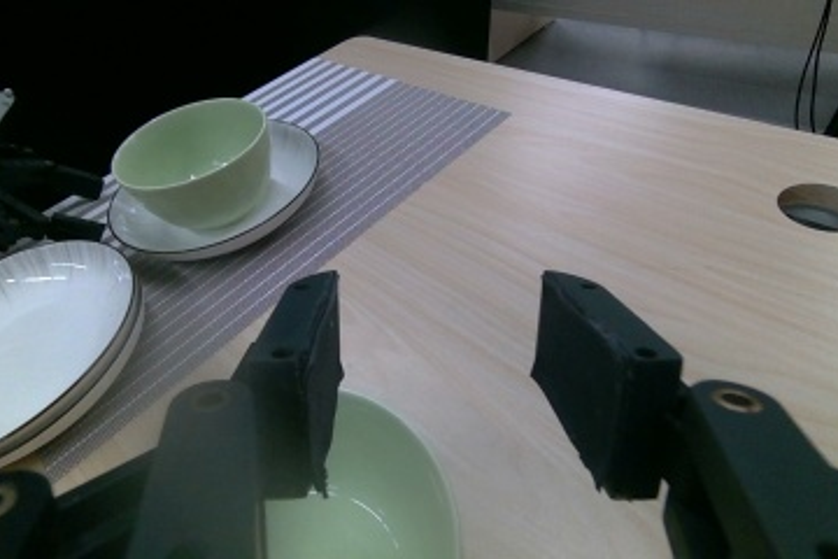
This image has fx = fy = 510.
- Can you estimate how wide the bowl seen at x=192, y=161 actually is? I need it in centimetres. Number only.
= 12
- How far off is the bowl seen at x=192, y=161 from whoever took this picture? I need it in centimetres. Number only.
= 44
